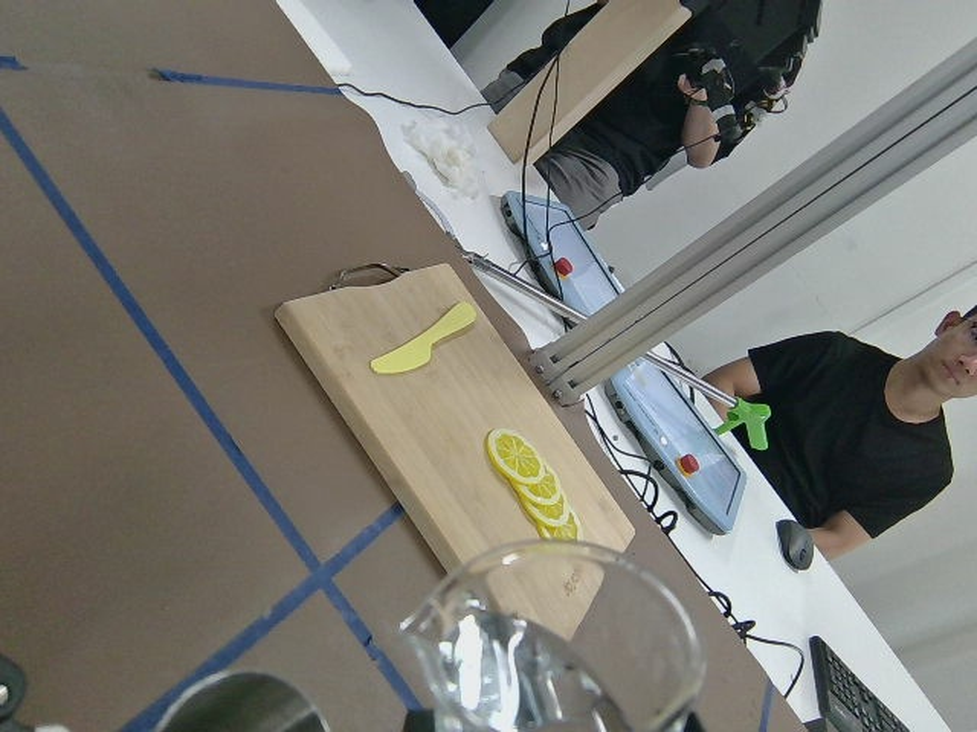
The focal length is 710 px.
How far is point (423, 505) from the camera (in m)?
0.503
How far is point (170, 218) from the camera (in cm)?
50.3
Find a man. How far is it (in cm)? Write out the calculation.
Position in the image: (857, 458)
Edges: (835, 333), (928, 501)
Size in the image = sqrt((928 - 835)**2 + (501 - 333)**2) = 192 px
Real size ~ 42.2 cm
Depth = focal length * real size / size in the image = 710 * 42.2 / 192 = 156.1 cm
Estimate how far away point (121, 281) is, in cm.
44.4
